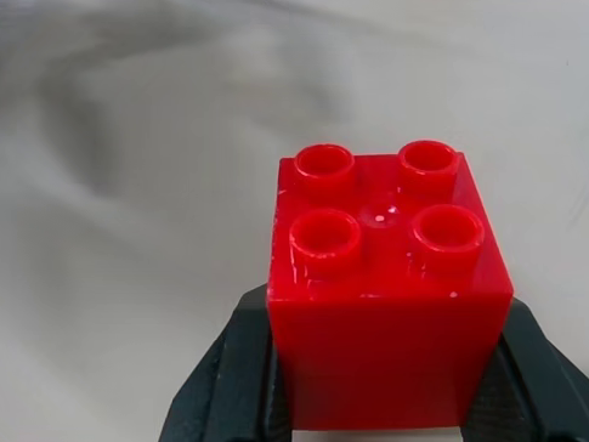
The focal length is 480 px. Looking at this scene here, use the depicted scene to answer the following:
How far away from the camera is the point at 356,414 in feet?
0.254

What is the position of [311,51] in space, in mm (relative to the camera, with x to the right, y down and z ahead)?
(7, -70, 200)

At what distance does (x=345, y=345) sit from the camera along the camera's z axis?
66 millimetres

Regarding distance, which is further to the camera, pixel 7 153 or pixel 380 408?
pixel 7 153

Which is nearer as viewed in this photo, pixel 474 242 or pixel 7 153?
pixel 474 242

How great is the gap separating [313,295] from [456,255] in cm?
1.9

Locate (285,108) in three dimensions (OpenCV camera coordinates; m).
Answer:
(-0.003, -0.041, 0.178)

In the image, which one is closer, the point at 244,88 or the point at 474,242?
the point at 474,242

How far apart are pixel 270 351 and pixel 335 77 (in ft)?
0.472

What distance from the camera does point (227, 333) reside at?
0.232 ft

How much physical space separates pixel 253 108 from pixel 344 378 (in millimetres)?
128

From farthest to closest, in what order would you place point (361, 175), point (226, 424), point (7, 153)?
point (7, 153) → point (361, 175) → point (226, 424)

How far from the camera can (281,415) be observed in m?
0.067

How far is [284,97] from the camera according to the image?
18.2 centimetres

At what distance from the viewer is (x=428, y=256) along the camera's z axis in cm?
6.1

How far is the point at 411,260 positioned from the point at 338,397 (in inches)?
1.03

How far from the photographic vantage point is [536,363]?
62 mm

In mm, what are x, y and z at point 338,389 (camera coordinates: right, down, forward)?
(7, 26, 73)

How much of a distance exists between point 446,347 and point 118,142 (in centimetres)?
14.0

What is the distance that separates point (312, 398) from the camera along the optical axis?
0.246ft

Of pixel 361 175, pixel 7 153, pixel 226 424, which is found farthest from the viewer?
pixel 7 153

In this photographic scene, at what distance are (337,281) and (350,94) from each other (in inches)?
5.20

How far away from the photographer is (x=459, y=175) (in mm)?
79
